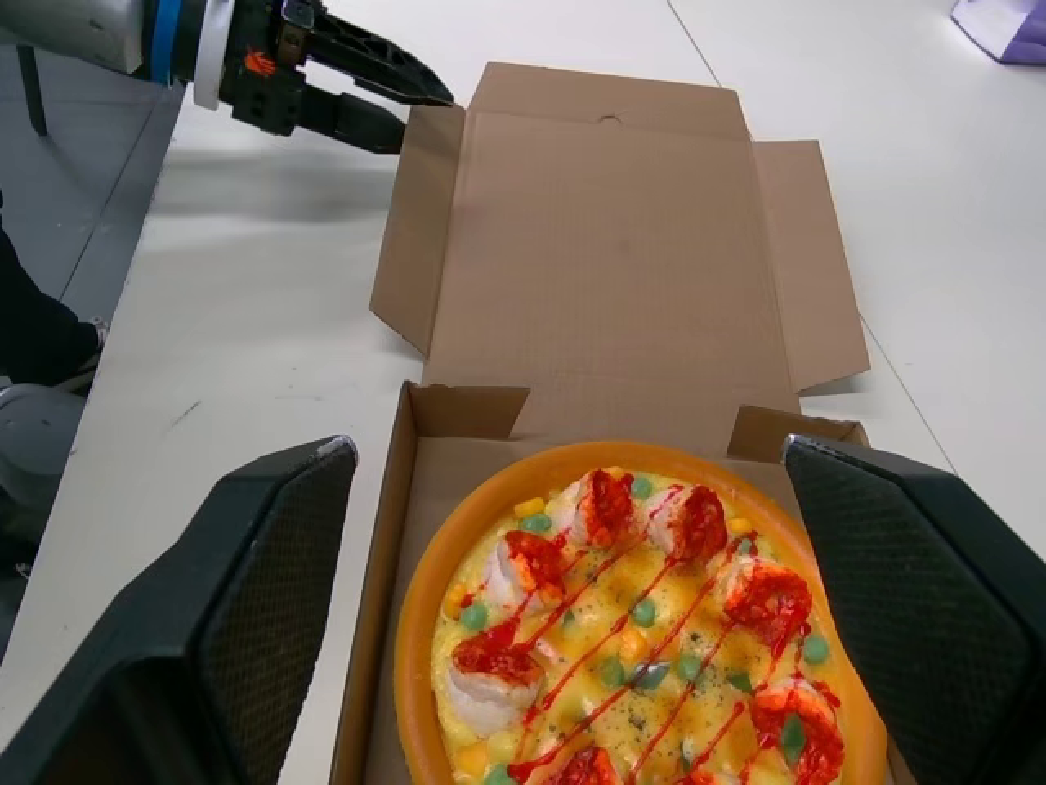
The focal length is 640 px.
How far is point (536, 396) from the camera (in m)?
0.311
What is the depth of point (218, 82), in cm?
32.5
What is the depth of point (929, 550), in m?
0.068
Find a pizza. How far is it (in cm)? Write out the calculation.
Location: (630, 638)
Edges: (437, 625), (821, 625)
Apparent size = 821 - 437 = 384 px
Physical size ≈ 14.4 cm
Distance = focal length · physical size / apparent size = 640 · 14.4 / 384 = 24.0 cm
